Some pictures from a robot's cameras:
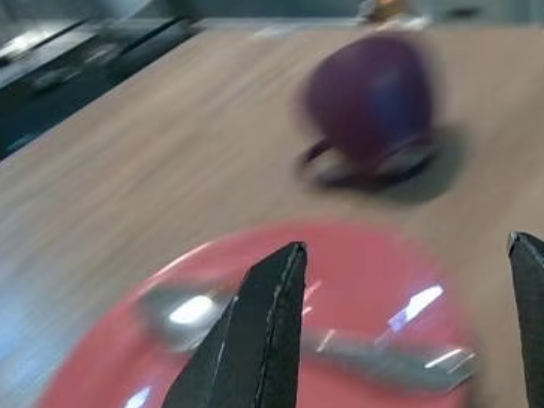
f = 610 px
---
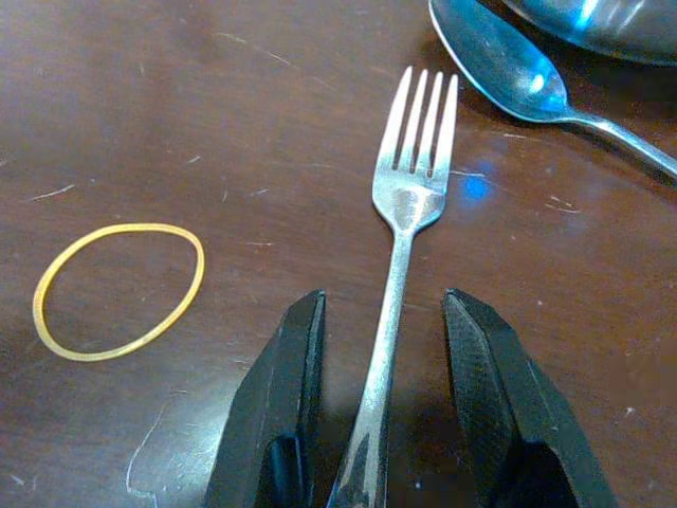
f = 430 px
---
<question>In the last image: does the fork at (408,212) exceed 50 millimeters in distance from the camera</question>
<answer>yep</answer>
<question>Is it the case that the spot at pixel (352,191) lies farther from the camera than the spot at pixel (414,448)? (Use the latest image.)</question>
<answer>yep</answer>
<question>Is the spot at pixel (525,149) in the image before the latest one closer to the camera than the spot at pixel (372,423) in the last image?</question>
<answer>nope</answer>
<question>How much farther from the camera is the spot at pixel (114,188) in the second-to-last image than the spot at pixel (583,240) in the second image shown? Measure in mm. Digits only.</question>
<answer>458</answer>
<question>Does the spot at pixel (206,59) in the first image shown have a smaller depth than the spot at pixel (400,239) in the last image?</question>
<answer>nope</answer>
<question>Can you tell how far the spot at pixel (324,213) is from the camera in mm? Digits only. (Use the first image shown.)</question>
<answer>424</answer>
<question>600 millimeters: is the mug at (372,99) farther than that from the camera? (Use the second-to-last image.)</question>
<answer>nope</answer>
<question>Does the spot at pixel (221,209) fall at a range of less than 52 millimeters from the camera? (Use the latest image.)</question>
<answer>nope</answer>
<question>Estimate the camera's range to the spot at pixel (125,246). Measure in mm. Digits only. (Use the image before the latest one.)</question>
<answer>491</answer>
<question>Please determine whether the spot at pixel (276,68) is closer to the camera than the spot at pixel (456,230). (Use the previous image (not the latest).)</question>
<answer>nope</answer>
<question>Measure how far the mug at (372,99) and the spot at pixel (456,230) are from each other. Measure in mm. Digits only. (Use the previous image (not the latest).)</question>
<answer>98</answer>
